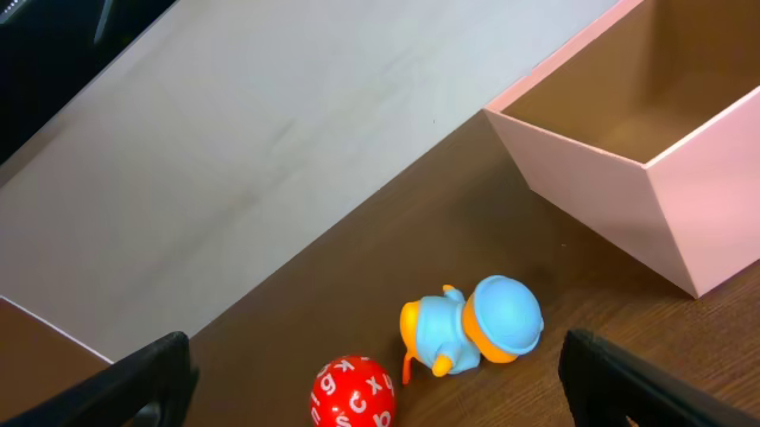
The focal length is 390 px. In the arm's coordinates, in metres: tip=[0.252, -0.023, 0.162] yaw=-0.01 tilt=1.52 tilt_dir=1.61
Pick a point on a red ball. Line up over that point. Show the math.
Red ball: pixel (352, 402)
Where the gripper would land: below the image
Error right in the image ≈ -0.113 m
Error up in the image ≈ 0.096 m
Image right, in the arm's axes = (cos(yaw), sin(yaw)) = (cos(-0.01), sin(-0.01)) = (1.000, -0.010)
Image up, in the arm's axes = (-sin(yaw), cos(yaw)) = (0.010, 1.000)
Move = error right × image right + error up × image up = -0.113 × (1.000, -0.010) + 0.096 × (0.010, 1.000) = (-0.112, 0.097) m
New position = tip + move = (0.252, -0.023) + (-0.112, 0.097) = (0.140, 0.074) m
Length of the move = √((-0.112)² + 0.097²) = 0.148 m
Lined up before the move (within 0.02 m)? 0.148 ≥ 0.02, so no
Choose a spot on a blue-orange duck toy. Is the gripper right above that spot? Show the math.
Blue-orange duck toy: pixel (455, 327)
Where the gripper would land: below the image
Error right in the image ≈ -0.035 m
Error up in the image ≈ 0.134 m
Image right, in the arm's axes = (cos(yaw), sin(yaw)) = (cos(-0.01), sin(-0.01)) = (1.000, -0.010)
Image up, in the arm's axes = (-sin(yaw), cos(yaw)) = (0.010, 1.000)
Move = error right × image right + error up × image up = -0.035 × (1.000, -0.010) + 0.134 × (0.010, 1.000) = (-0.034, 0.134) m
New position = tip + move = (0.252, -0.023) + (-0.034, 0.134) = (0.218, 0.111) m
Length of the move = √((-0.034)² + 0.134²) = 0.138 m
Lined up (within 0.02 m)? 0.138 ≥ 0.02, so no
